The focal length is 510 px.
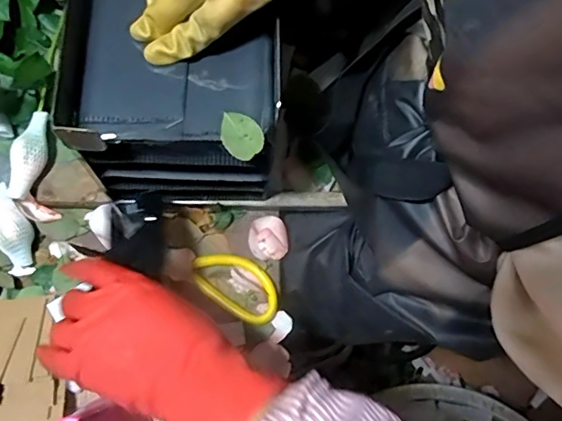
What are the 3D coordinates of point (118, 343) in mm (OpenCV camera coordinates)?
(-108, 88, 334)

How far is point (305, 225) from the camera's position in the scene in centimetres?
52.6

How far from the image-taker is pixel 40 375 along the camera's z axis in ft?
1.443

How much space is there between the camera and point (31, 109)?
489 mm

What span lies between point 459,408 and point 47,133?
0.787 m

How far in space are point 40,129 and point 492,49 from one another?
417mm

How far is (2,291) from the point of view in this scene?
47.4 cm

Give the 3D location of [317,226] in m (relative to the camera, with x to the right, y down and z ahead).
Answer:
(0.037, 0.017, 0.522)

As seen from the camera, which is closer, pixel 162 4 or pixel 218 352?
pixel 218 352

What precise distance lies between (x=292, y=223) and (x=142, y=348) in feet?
0.772

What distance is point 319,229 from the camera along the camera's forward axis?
0.521 meters

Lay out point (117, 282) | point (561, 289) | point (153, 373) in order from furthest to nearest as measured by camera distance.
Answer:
point (117, 282)
point (153, 373)
point (561, 289)

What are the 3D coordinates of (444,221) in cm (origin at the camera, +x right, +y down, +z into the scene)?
(12.2, 0.9, 38.0)

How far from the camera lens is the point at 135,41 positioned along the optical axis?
0.400 meters

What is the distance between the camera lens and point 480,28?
0.640ft

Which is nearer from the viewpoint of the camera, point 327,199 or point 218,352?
point 218,352

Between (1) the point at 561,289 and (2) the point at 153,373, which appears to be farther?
(2) the point at 153,373

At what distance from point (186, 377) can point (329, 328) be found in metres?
0.232

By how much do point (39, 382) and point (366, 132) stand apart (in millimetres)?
356

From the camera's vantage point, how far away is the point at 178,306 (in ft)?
1.152

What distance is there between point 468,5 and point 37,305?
1.454ft

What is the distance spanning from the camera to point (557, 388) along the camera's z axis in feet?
0.737

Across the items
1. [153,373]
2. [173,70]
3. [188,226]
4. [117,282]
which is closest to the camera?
[153,373]
